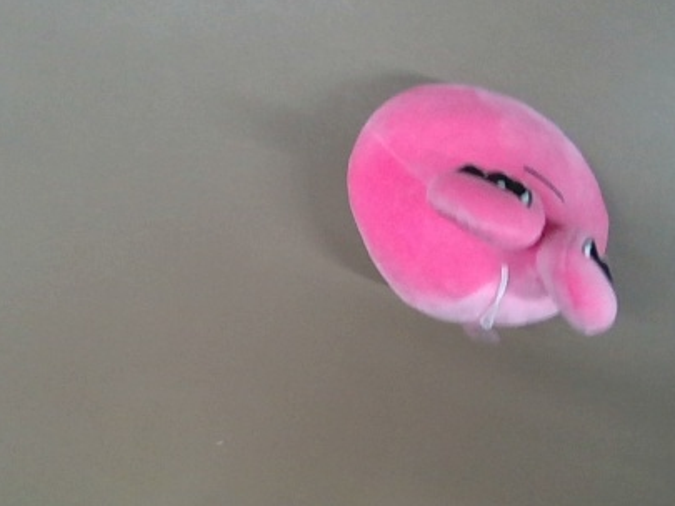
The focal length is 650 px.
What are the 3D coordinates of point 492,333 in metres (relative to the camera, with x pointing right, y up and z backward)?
(0.129, -0.068, -0.541)

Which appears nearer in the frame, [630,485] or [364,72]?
[364,72]

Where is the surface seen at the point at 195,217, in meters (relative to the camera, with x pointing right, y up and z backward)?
(-0.115, 0.028, -0.525)

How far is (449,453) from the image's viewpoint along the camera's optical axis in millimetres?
574

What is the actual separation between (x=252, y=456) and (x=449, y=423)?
0.184 meters

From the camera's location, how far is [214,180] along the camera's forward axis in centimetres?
51.6

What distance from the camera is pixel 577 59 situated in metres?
0.478

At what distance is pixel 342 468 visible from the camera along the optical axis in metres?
0.585

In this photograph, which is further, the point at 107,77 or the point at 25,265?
the point at 25,265

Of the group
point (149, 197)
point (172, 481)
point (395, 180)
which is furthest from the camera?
point (172, 481)

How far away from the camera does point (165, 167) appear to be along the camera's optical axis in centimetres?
51.5

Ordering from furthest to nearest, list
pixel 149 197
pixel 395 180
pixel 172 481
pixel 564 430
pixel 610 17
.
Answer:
pixel 172 481, pixel 564 430, pixel 149 197, pixel 610 17, pixel 395 180

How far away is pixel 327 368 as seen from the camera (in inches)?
21.91

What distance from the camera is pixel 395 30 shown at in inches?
18.84

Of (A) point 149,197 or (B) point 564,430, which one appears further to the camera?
(B) point 564,430

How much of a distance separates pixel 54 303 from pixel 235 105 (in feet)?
0.779

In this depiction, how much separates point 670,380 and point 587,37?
0.289m

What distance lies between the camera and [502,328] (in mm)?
539

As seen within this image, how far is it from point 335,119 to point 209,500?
0.378 metres

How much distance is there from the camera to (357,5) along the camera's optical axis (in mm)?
475

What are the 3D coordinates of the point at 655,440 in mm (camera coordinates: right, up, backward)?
(281, -166, -562)

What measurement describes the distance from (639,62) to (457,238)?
0.217 m

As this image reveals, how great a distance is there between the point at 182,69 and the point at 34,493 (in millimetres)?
439
